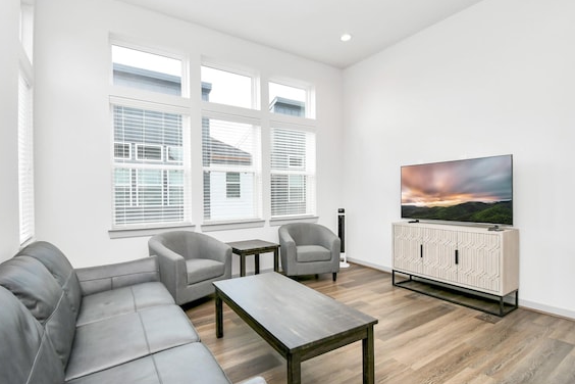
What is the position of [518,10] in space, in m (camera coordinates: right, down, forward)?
(2.45, -1.92, 3.18)

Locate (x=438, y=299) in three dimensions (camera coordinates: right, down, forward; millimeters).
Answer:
(1735, 1236, 3359)

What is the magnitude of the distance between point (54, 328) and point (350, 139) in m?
4.69

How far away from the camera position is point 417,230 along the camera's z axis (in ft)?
12.0

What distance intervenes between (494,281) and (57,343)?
3556 millimetres

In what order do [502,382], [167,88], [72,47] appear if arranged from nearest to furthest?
1. [502,382]
2. [72,47]
3. [167,88]

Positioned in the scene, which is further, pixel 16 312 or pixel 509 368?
pixel 509 368

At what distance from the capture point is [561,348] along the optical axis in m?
2.31

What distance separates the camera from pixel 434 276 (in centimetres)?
348

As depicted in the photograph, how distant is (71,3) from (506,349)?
17.3 ft

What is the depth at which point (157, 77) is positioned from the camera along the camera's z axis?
374 centimetres

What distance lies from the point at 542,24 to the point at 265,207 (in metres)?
3.78

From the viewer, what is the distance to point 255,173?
445cm

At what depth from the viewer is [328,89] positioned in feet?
17.0

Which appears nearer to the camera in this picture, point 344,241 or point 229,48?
point 229,48

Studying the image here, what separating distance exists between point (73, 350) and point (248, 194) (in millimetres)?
3060

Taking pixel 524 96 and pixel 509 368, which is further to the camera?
pixel 524 96

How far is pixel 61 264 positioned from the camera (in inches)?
79.7

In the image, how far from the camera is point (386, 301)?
3304 millimetres

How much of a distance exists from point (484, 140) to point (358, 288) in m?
2.33

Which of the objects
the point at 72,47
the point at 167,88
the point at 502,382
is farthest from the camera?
the point at 167,88

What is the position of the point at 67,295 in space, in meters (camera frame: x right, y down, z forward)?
(-1.39, 0.65, 1.80)

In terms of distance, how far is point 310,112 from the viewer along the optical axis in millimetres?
5100
